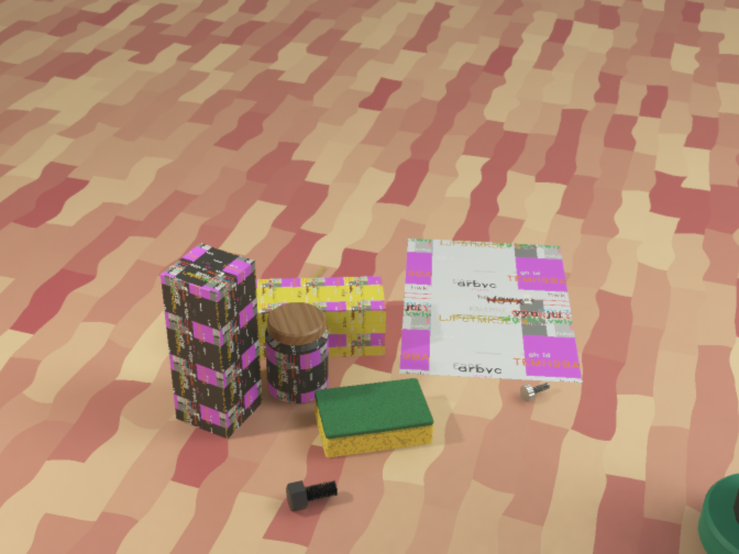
Of the two, the point at (x=525, y=292) and the jar near (x=296, y=352), the one nearest the camera is the jar near (x=296, y=352).
The camera sees the sponge near (x=373, y=417) at a depth of 110.1 cm.
Seen from the camera, the point at (x=357, y=403) lies at a depth of 111.8 cm.
The estimated depth of the point at (x=683, y=265) from the camera is 141.7 cm.
The bolt near (x=309, y=492) sits 103.1 cm from the camera.
Of the point at (x=524, y=365) and the point at (x=486, y=161), the more remote from the camera is the point at (x=486, y=161).
Between the point at (x=487, y=433) and the point at (x=646, y=85), the more distant from the lens is the point at (x=646, y=85).
